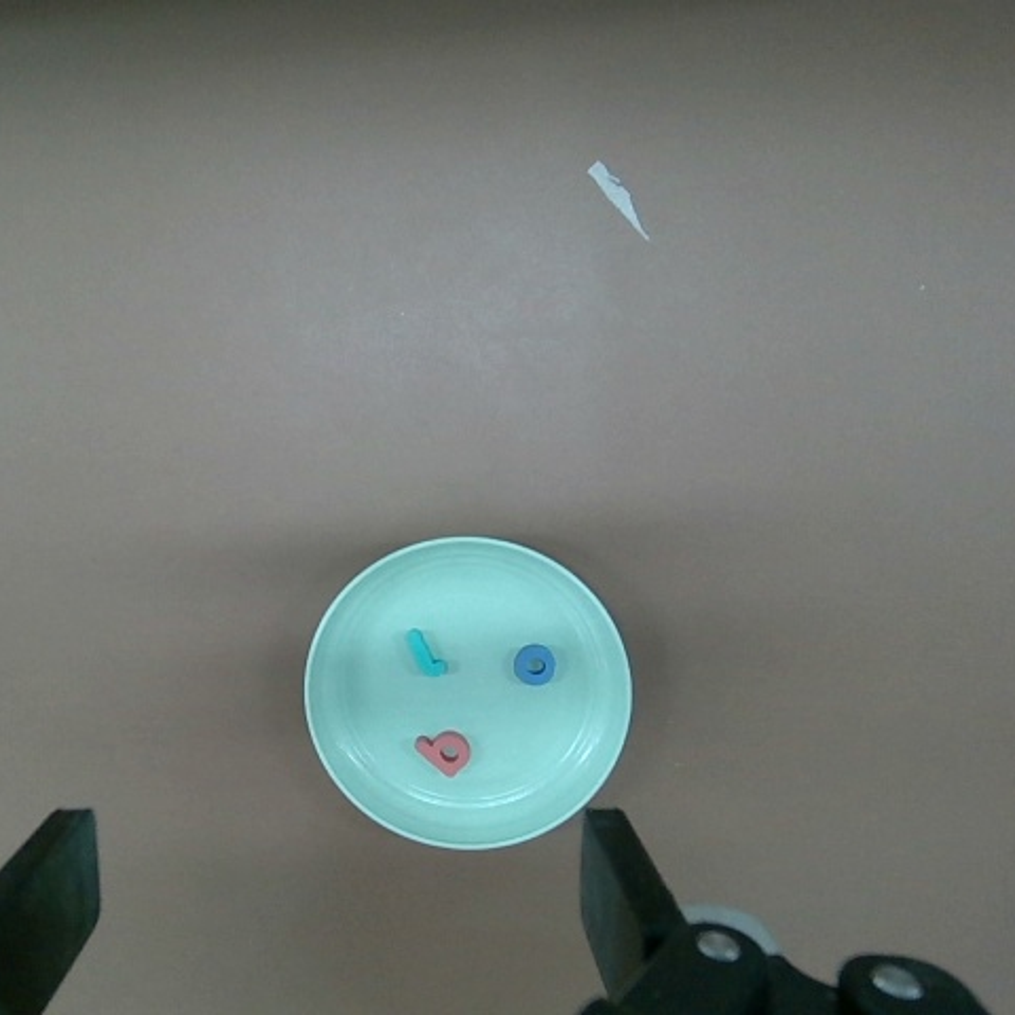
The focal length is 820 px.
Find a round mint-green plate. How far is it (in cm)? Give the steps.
Location: (483, 597)
Endpoints: (305, 693), (631, 693)
Apparent span = 631 − 305 = 326 px
True span ≈ 19.7 cm
Distance = focal length × true span / apparent span = 820 × 19.7 / 326 = 49.6 cm
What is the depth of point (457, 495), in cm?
50.6
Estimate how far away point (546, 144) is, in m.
0.476
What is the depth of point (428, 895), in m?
0.541
